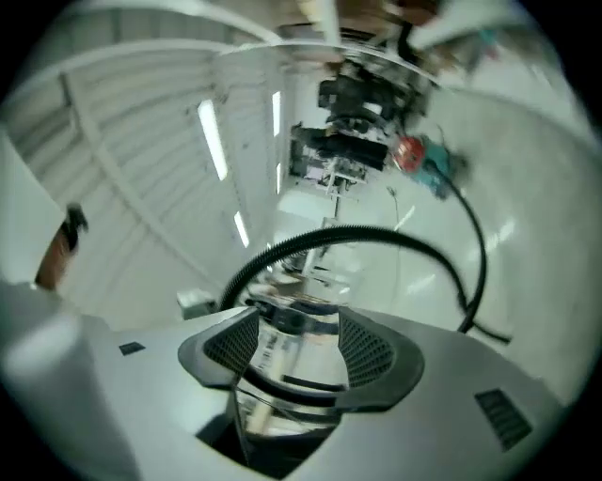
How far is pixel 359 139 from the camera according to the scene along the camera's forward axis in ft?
5.232

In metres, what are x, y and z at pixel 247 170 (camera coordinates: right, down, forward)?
(-1.360, -1.829, 3.493)

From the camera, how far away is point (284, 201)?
566.2 cm

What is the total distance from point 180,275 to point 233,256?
195.0 cm

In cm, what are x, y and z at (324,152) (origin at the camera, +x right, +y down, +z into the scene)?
(35.4, -120.5, 180.3)

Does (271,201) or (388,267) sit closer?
(388,267)

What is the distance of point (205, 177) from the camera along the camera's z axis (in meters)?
2.154

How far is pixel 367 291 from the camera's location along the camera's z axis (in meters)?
1.605

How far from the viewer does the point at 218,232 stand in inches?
120.15

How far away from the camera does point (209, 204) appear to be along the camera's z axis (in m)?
2.491

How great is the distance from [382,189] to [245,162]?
319.1cm

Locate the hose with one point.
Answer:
(376, 235)

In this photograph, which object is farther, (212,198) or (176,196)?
(212,198)

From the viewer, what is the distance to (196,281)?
8.626 ft

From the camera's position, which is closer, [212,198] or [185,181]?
[185,181]

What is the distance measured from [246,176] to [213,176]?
1.297 meters

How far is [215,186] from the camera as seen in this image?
8.240 ft

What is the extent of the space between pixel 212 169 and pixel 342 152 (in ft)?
7.437
